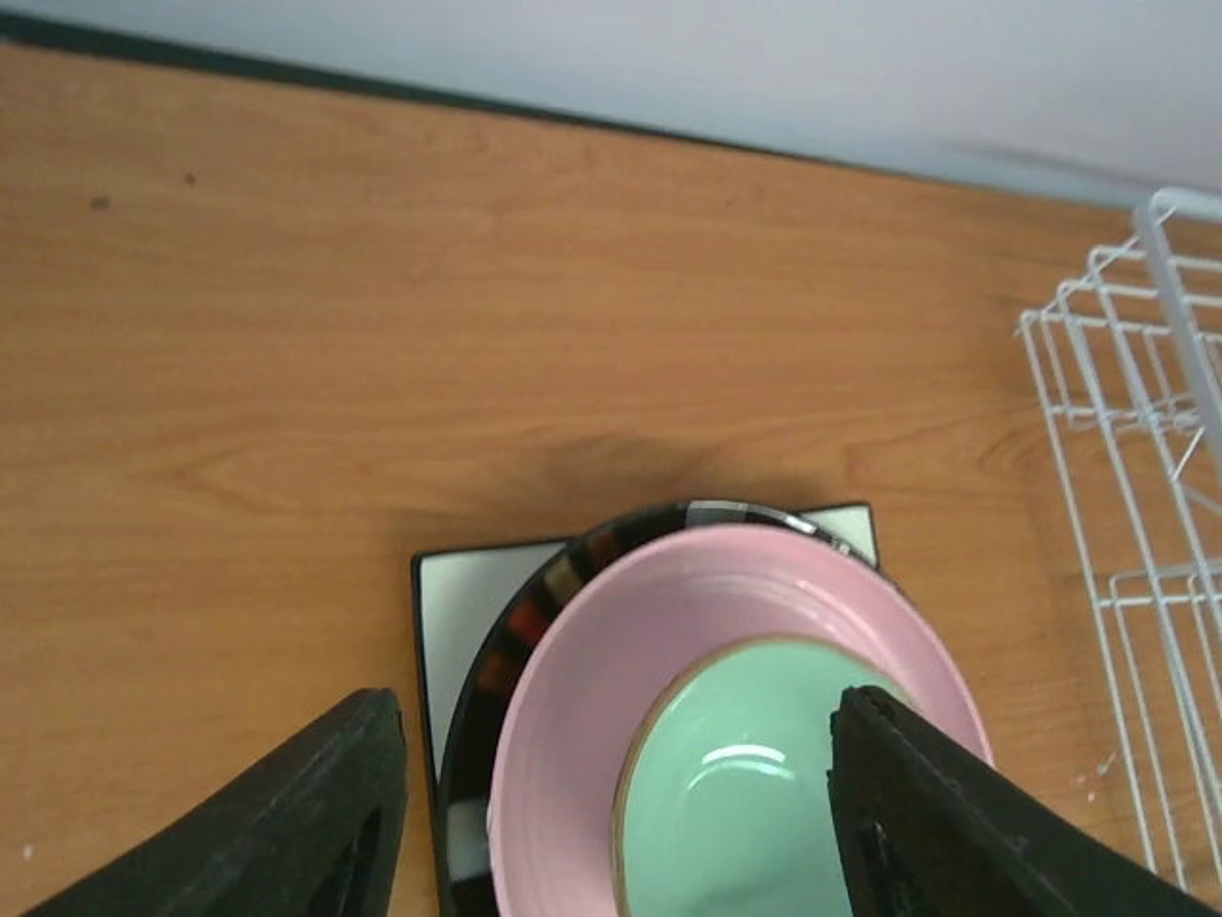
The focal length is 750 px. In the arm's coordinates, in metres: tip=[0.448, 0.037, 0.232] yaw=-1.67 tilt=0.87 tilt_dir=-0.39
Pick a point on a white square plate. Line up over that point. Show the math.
White square plate: at (455, 612)
Where the gripper would land: (450, 751)
Gap right in the picture ≈ 0.001 m
Gap up in the picture ≈ 0.050 m
Picture right, in the arm's axes = (cos(yaw), sin(yaw)) = (cos(-1.67), sin(-1.67)) = (-0.099, -0.995)
Picture up, in the arm's axes = (-sin(yaw), cos(yaw)) = (0.995, -0.099)
Move = gap right × picture right + gap up × picture up = 0.001 × (-0.099, -0.995) + 0.050 × (0.995, -0.099) = (0.050, -0.006) m
Target = tip + move = (0.448, 0.037) + (0.050, -0.006) = (0.498, 0.031) m
Length of the move = √(0.050² + (-0.006)²) = 0.050 m
Lined up before moving (within 0.02 m)? 0.050 ≥ 0.02, so no
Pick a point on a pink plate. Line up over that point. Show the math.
Pink plate: at (575, 709)
Where the gripper would land: (450, 751)
Gap right in the picture ≈ 0.044 m
Gap up in the picture ≈ 0.014 m
Picture right, in the arm's axes = (cos(yaw), sin(yaw)) = (cos(-1.67), sin(-1.67)) = (-0.099, -0.995)
Picture up, in the arm's axes = (-sin(yaw), cos(yaw)) = (0.995, -0.099)
Move = gap right × picture right + gap up × picture up = 0.044 × (-0.099, -0.995) + 0.014 × (0.995, -0.099) = (0.010, -0.045) m
Target = tip + move = (0.448, 0.037) + (0.010, -0.045) = (0.458, -0.008) m
Length of the move = √(0.010² + (-0.045)²) = 0.046 m
Lined up before moving (within 0.02 m)? 0.046 ≥ 0.02, so no
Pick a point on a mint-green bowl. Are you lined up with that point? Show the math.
Mint-green bowl: at (736, 805)
Where the gripper would land: (450, 751)
Gap right in the picture ≈ 0.096 m
Gap up in the picture ≈ -0.017 m
Picture right, in the arm's axes = (cos(yaw), sin(yaw)) = (cos(-1.67), sin(-1.67)) = (-0.099, -0.995)
Picture up, in the arm's axes = (-sin(yaw), cos(yaw)) = (0.995, -0.099)
Move = gap right × picture right + gap up × picture up = 0.096 × (-0.099, -0.995) + (-0.017) × (0.995, -0.099) = (-0.026, -0.094) m
Target = tip + move = (0.448, 0.037) + (-0.026, -0.094) = (0.422, -0.057) m
Length of the move = √((-0.026)² + (-0.094)²) = 0.098 m
Lined up (within 0.02 m)? 0.098 ≥ 0.02, so no
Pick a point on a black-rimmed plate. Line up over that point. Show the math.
Black-rimmed plate: at (545, 595)
Where the gripper would land: (450, 751)
Gap right in the picture ≈ 0.030 m
Gap up in the picture ≈ 0.053 m
Picture right, in the arm's axes = (cos(yaw), sin(yaw)) = (cos(-1.67), sin(-1.67)) = (-0.099, -0.995)
Picture up, in the arm's axes = (-sin(yaw), cos(yaw)) = (0.995, -0.099)
Move = gap right × picture right + gap up × picture up = 0.030 × (-0.099, -0.995) + 0.053 × (0.995, -0.099) = (0.050, -0.035) m
Target = tip + move = (0.448, 0.037) + (0.050, -0.035) = (0.498, 0.002) m
Length of the move = √(0.050² + (-0.035)²) = 0.061 m
Lined up before moving (within 0.02 m)? 0.061 ≥ 0.02, so no
